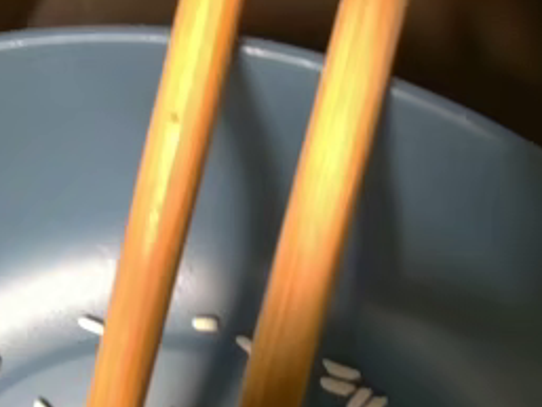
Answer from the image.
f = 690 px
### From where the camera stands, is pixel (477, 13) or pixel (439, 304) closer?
pixel (439, 304)

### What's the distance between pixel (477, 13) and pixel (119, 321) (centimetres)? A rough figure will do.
9 centimetres

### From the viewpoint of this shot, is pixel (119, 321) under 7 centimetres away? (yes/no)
no

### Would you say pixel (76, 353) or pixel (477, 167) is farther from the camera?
pixel (76, 353)

